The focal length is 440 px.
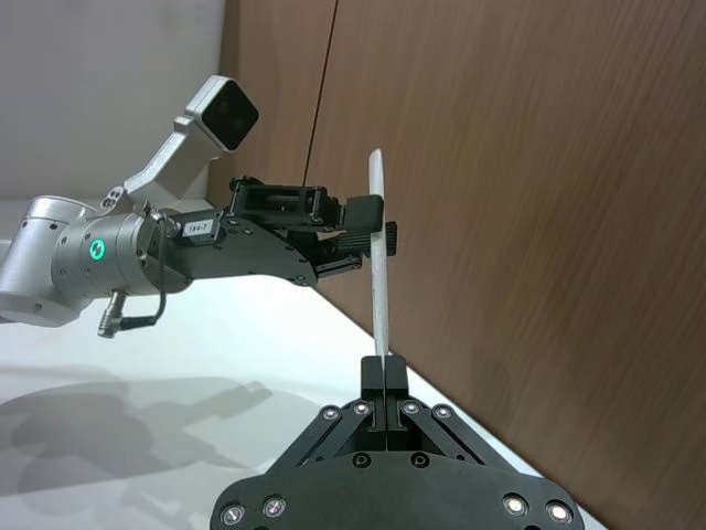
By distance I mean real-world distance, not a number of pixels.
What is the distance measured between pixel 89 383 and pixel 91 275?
0.670ft

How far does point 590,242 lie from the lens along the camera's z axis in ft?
1.266

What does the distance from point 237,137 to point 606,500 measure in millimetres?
459

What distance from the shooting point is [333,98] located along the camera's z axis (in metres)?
0.626

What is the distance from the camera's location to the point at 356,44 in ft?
1.900

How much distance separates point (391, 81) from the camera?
1.777ft

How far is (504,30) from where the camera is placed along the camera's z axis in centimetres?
42.5

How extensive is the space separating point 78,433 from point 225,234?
0.268m

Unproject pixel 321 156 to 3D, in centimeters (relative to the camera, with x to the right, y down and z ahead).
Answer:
(-5.1, -16.7, 66.3)

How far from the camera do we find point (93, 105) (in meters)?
0.776

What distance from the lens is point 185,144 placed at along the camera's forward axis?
0.314 metres

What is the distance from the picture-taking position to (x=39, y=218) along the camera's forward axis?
0.302m

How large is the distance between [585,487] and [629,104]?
351 mm

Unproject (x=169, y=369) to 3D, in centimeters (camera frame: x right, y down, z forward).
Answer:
(-20.0, 11.2, 46.6)

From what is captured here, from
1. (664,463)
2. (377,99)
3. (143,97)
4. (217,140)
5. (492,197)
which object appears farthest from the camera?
(143,97)

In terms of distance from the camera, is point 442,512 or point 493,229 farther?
point 493,229

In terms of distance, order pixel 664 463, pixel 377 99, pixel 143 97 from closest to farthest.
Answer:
1. pixel 664 463
2. pixel 377 99
3. pixel 143 97

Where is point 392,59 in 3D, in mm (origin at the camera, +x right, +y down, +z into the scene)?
(46, -256, 536)

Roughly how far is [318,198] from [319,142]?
1.549 feet

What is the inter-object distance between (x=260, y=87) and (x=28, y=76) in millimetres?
377

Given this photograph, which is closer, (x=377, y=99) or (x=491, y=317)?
(x=491, y=317)

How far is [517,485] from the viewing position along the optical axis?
0.092 meters

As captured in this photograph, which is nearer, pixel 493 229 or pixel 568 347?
pixel 568 347
